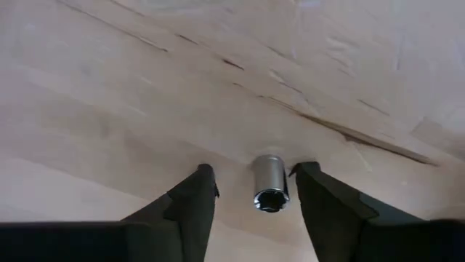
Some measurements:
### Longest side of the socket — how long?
In real life, the socket is about 2.4 cm long.

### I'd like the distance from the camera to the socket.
From the viewpoint of this photo, the socket is 8.9 cm away.

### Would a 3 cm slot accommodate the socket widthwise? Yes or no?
Yes.

